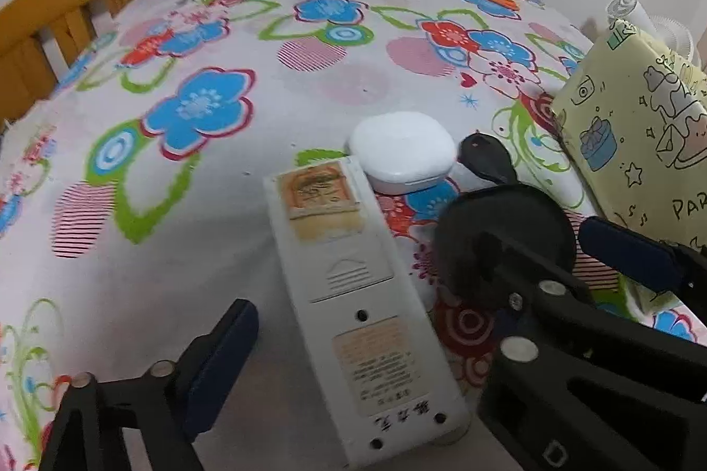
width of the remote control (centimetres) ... 4.2
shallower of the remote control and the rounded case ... remote control
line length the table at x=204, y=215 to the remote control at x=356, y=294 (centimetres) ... 8.6
